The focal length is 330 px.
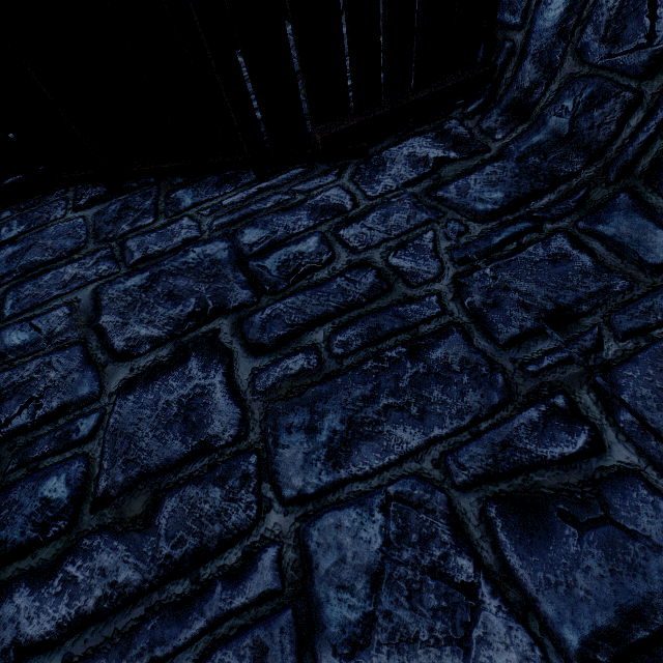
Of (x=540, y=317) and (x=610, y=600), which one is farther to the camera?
(x=540, y=317)

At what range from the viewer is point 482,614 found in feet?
3.98

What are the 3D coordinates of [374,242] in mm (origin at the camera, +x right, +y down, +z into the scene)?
(296, -610, 2283)

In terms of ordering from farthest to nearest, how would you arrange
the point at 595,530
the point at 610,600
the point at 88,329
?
the point at 88,329
the point at 595,530
the point at 610,600

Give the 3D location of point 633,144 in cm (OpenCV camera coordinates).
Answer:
(186, -115, 204)

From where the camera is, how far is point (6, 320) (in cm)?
245

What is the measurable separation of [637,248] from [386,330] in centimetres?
154

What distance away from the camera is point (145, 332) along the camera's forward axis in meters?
2.18

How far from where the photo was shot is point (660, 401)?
1490 mm

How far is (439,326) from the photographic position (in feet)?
6.11

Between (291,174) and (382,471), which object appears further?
(291,174)

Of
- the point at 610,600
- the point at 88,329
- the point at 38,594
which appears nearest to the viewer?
the point at 610,600

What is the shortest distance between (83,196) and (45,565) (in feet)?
10.3

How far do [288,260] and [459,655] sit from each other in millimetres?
2141

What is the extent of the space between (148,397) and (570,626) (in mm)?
2141

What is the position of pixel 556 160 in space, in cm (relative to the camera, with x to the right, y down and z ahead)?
(159, -121, 235)

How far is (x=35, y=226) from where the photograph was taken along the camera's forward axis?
3.07 metres

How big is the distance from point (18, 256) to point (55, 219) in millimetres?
475

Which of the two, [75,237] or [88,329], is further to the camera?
[75,237]

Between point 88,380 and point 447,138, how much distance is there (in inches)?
127

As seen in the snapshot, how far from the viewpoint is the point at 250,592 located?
136 cm

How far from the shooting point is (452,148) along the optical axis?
8.88 feet

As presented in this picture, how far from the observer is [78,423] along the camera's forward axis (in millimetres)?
1899
